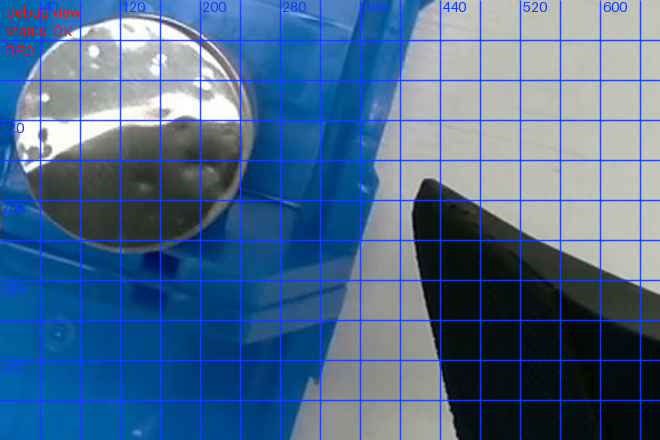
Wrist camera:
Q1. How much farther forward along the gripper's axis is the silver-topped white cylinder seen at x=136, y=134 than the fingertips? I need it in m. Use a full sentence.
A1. The approach depth from the fingertips to the silver-topped white cylinder seen at x=136, y=134 is about 0.02m.

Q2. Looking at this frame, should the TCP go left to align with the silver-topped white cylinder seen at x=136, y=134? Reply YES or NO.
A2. YES

